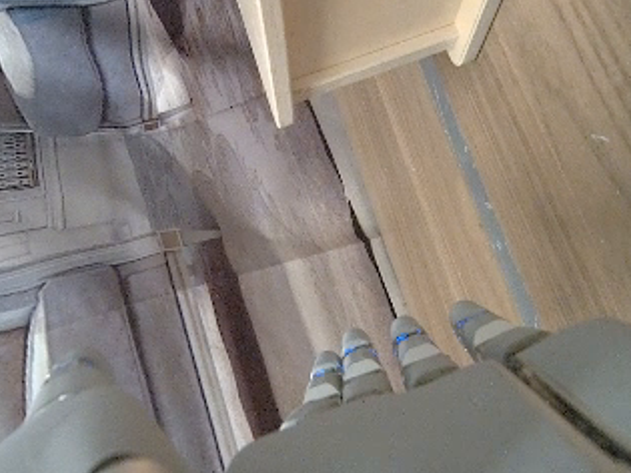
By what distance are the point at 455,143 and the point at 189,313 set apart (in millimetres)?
296

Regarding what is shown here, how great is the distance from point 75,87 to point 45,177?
152 millimetres

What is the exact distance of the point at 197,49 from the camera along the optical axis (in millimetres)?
619

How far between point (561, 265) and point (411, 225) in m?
0.20

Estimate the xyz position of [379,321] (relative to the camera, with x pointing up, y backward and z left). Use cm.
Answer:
(-9.2, -51.1, -7.3)

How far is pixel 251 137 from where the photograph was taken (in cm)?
59.5

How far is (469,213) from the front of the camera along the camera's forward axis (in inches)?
12.11

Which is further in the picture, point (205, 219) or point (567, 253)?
point (205, 219)

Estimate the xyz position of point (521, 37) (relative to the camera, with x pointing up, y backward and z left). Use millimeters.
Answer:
(79, -215, -90)

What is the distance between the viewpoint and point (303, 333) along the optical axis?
477 millimetres

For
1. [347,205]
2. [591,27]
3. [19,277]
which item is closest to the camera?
[591,27]

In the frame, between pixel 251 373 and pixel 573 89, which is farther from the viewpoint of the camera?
pixel 251 373

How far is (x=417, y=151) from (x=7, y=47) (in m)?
0.57

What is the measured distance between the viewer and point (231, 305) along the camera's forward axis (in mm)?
466

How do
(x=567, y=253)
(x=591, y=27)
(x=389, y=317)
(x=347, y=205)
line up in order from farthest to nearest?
(x=347, y=205) > (x=389, y=317) > (x=567, y=253) > (x=591, y=27)

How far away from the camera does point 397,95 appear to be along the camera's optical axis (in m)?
0.38

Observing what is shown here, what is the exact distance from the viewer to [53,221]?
47.1 centimetres

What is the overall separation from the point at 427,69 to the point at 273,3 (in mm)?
170

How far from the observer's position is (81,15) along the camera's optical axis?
0.60 m

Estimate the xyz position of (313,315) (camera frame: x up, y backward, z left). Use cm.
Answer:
(-8.3, -48.9, 0.3)

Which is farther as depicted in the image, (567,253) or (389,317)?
(389,317)

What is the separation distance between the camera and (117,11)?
0.61 metres

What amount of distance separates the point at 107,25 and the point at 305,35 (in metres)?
0.51
